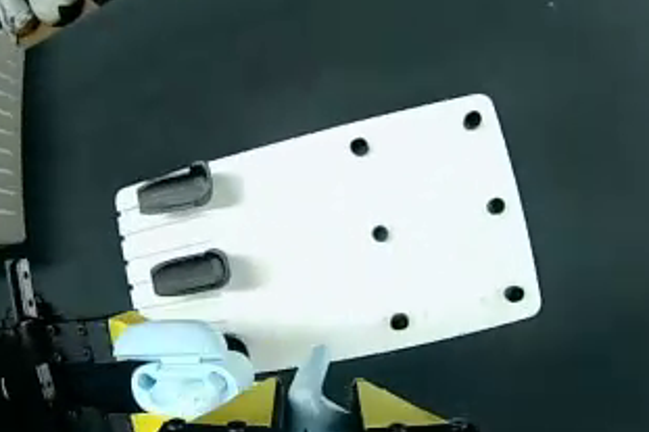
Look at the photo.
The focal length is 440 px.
the white board @ [345, 236] breadth	6.2in
